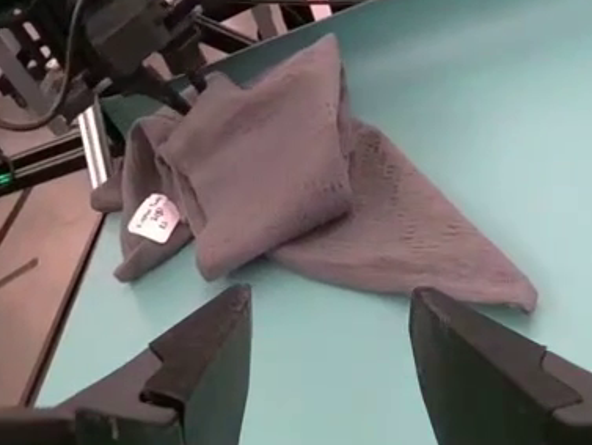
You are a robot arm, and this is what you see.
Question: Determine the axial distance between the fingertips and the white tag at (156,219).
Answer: About 39.3 centimeters.

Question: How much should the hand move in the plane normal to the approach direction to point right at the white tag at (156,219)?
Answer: Left: 14.4 centimeters, down: 12.7 centimeters.

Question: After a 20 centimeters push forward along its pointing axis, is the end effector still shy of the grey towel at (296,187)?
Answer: Yes.

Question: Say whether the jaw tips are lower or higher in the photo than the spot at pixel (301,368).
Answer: Higher.

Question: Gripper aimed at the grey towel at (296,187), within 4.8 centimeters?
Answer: No.

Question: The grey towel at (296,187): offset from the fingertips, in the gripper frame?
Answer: Left: 0.2 centimeters, down: 6.4 centimeters, forward: 29.8 centimeters.

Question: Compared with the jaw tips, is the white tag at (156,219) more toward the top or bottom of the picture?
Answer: Top.

